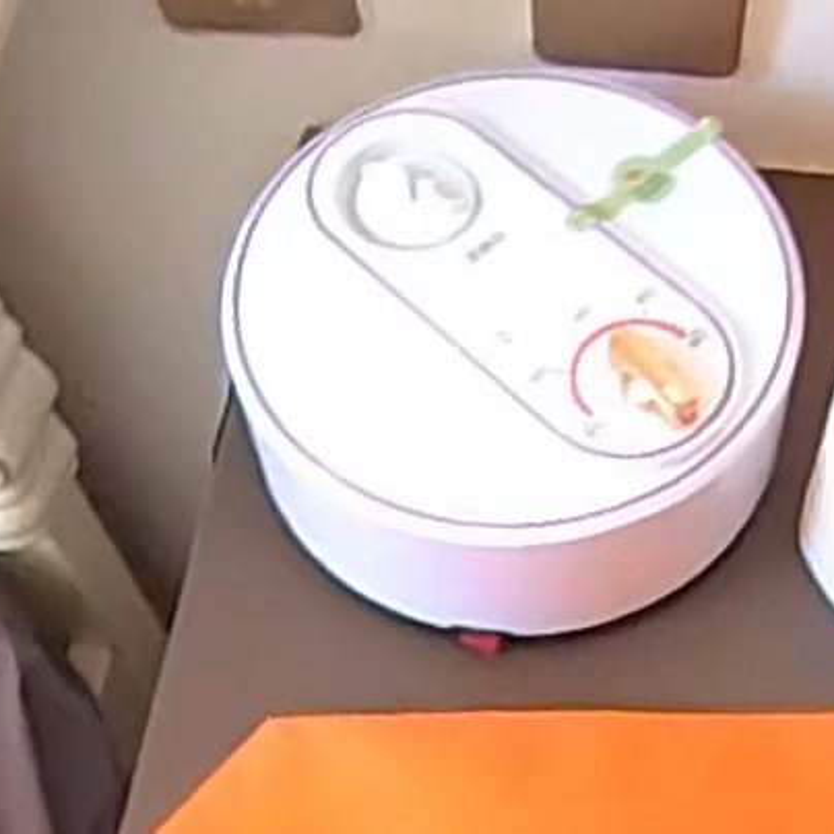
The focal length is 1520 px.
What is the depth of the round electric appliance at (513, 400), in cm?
55.9
